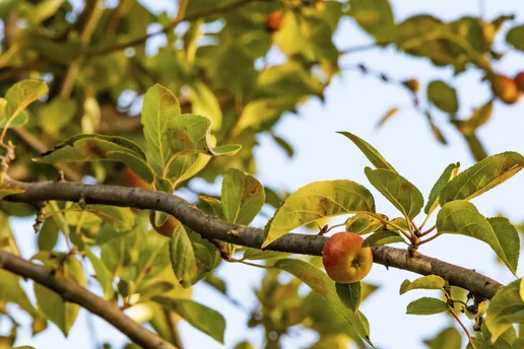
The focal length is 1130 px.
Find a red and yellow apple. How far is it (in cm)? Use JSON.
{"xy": [346, 258], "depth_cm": 64.4}
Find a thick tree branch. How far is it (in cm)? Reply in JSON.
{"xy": [246, 233], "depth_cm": 67.0}
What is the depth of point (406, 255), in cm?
64.1
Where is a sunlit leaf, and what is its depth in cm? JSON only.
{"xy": [101, 152], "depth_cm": 76.6}
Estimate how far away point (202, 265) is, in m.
0.77
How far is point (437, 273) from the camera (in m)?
0.63
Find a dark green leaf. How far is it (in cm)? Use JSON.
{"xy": [318, 206], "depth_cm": 65.0}
